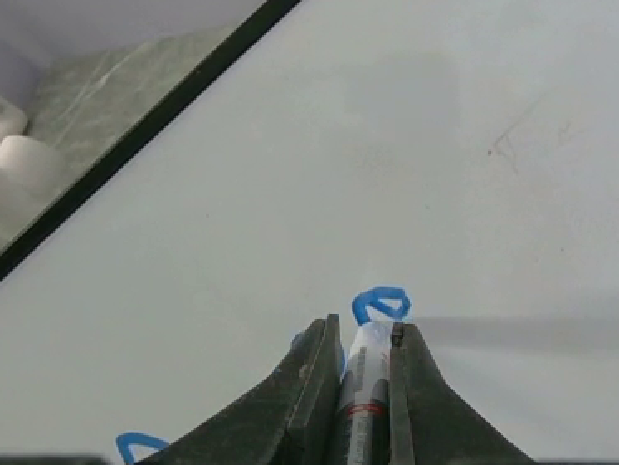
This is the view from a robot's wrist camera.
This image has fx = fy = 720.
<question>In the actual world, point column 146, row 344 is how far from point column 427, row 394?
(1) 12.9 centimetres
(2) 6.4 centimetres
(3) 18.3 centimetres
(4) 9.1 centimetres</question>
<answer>1</answer>
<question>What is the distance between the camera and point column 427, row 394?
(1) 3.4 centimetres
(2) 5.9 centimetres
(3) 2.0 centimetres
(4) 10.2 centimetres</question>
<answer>4</answer>
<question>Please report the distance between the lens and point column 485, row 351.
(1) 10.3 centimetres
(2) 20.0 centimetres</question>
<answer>2</answer>
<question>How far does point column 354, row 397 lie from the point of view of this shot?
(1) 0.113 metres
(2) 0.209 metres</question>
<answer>1</answer>
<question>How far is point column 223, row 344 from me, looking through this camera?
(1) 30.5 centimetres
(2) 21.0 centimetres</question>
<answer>2</answer>
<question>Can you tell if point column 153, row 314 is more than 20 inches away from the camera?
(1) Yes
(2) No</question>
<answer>2</answer>
